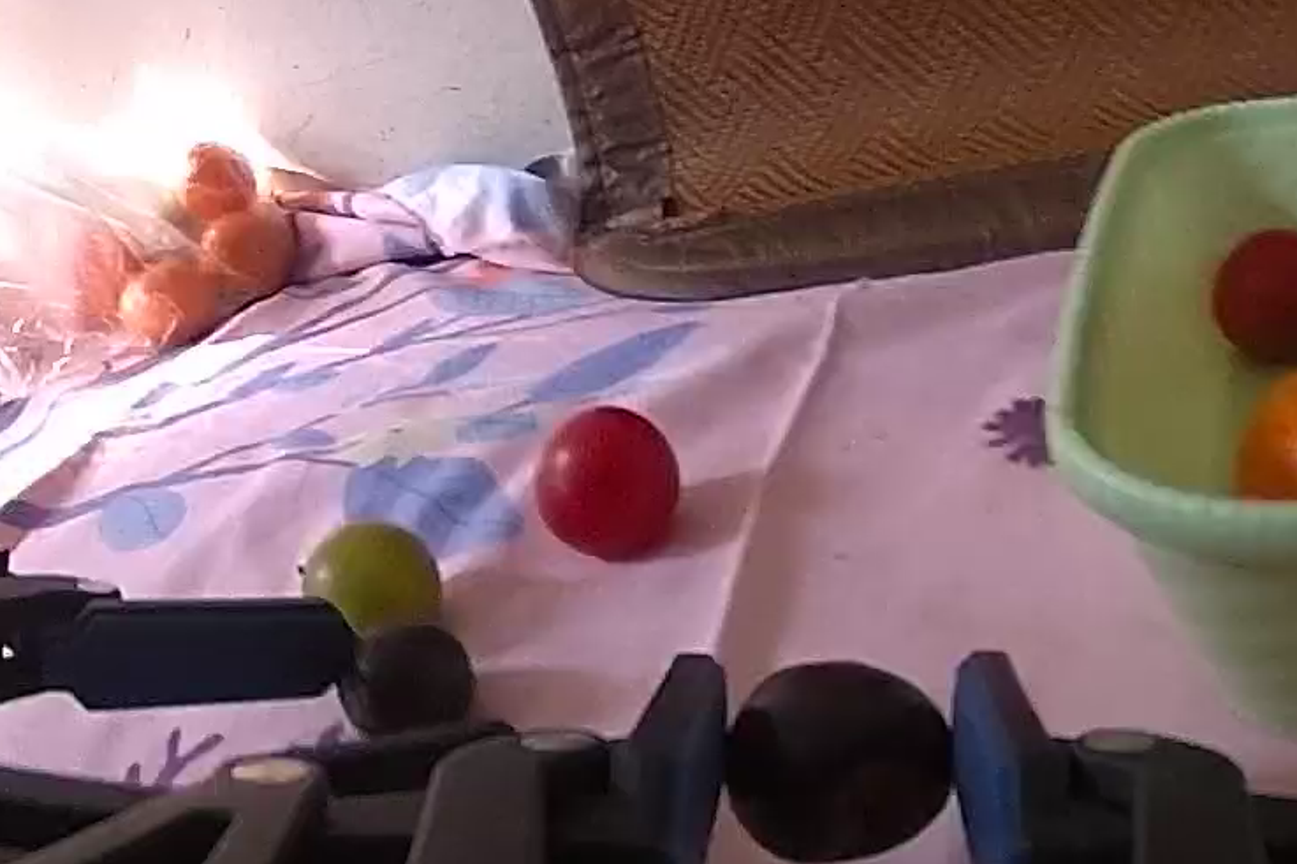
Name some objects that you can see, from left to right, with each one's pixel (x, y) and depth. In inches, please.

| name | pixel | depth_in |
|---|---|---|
| red tomato | [104, 263] | 17.8 |
| red tomato | [168, 303] | 17.6 |
| red tomato | [217, 182] | 19.1 |
| red tomato | [252, 248] | 18.9 |
| green tomato | [377, 576] | 9.4 |
| red tomato | [608, 486] | 10.0 |

